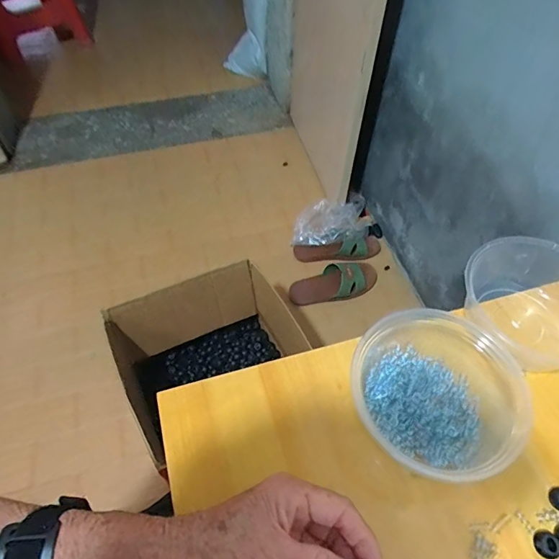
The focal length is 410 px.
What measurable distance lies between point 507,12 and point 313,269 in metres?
0.650

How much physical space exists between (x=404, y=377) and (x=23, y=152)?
128.6cm

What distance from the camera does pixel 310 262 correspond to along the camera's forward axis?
3.565ft

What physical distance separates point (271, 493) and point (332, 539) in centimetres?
5.6

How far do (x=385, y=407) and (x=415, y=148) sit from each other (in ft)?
2.382

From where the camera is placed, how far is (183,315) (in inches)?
30.97

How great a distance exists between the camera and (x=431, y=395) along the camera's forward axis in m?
0.365

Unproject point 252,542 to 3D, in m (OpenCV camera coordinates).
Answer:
(-0.016, 0.159, 0.250)

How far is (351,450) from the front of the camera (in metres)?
0.362

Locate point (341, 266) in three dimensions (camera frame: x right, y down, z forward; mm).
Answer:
(152, -31, 1024)

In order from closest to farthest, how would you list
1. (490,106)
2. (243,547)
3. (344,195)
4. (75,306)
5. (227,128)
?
(243,547), (490,106), (75,306), (344,195), (227,128)

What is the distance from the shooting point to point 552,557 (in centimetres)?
31.1

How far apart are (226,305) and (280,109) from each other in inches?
36.09

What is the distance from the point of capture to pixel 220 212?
120.5 centimetres

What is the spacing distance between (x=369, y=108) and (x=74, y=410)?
3.187 ft

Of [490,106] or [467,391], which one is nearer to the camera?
[467,391]

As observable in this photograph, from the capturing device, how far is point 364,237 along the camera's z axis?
1.094 m

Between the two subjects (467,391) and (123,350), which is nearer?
(467,391)

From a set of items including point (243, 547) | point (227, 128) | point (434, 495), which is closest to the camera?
point (243, 547)

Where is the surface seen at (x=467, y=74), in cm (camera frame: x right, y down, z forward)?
(32.5, -35.4, 71.4)

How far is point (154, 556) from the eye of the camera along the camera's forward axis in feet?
0.822

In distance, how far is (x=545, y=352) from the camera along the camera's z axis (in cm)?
41.6
